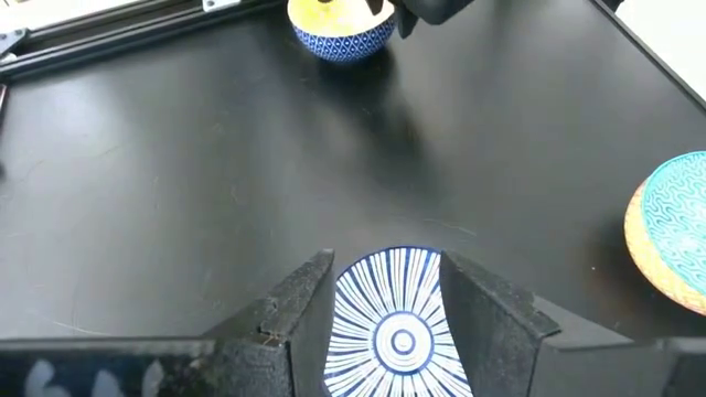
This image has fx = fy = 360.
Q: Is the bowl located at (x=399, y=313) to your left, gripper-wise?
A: No
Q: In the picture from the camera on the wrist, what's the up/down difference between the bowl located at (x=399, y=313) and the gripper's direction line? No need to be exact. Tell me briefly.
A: A correction of 12 cm down.
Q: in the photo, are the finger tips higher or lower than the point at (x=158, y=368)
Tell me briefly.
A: The finger tips are higher in the photo.
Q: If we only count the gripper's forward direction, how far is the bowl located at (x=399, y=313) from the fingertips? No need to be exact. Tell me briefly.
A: The bowl located at (x=399, y=313): 13 cm.
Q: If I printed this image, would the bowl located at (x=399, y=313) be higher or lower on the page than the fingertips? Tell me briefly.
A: In the image, the bowl located at (x=399, y=313) appears lower than the fingertips.
